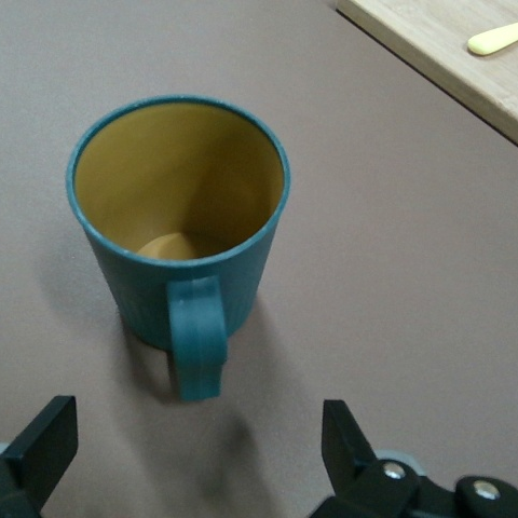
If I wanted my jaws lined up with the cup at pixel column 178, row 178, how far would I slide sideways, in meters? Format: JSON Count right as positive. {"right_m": -0.014}
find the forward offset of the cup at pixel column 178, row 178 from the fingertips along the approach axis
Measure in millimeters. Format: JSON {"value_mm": 54}
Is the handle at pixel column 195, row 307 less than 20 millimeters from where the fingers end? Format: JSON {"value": false}
